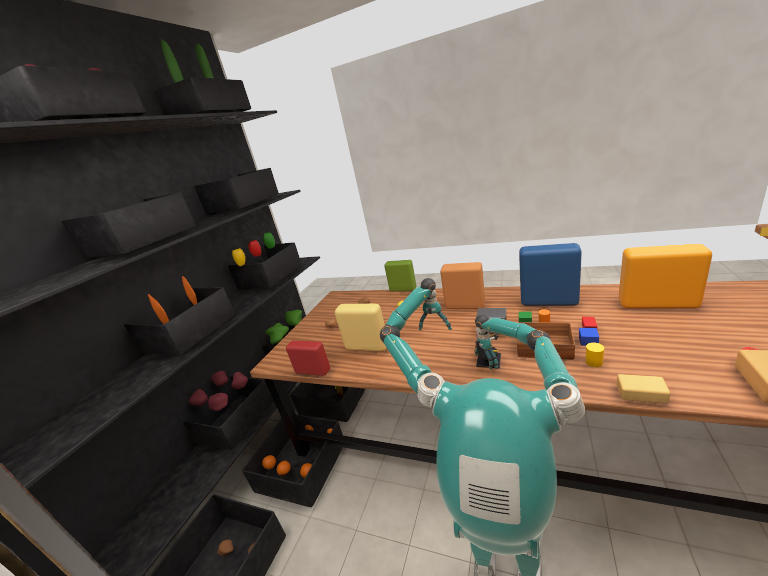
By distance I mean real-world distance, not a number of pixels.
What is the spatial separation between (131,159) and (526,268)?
2405 mm

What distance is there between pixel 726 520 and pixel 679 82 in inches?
181.22

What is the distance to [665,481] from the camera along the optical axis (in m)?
1.856

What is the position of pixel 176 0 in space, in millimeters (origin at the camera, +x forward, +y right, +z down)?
(2176, -1324, -1835)

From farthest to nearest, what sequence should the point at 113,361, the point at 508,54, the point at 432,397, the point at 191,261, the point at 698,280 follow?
1. the point at 508,54
2. the point at 191,261
3. the point at 113,361
4. the point at 698,280
5. the point at 432,397

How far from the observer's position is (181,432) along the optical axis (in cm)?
221.7

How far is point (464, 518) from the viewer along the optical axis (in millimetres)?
1086

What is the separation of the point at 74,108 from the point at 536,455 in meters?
2.237

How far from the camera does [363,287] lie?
5021mm

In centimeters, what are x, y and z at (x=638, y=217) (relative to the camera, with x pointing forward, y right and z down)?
(474.5, 354.1, -98.1)

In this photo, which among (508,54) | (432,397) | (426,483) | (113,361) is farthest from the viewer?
(508,54)

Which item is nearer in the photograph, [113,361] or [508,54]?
[113,361]

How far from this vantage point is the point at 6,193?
149.6 cm

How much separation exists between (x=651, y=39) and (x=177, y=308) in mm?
5580

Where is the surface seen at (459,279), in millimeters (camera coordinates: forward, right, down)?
(2201, 487, -55)

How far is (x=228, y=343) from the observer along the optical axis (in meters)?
2.582

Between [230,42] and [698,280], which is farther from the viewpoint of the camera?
[230,42]

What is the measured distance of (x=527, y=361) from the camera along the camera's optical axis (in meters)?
1.724

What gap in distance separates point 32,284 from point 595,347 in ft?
8.440

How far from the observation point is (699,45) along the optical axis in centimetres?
380.1

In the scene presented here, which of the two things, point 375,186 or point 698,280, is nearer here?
point 698,280

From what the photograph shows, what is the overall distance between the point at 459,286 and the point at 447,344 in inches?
16.99

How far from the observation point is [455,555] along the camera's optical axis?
1741 mm
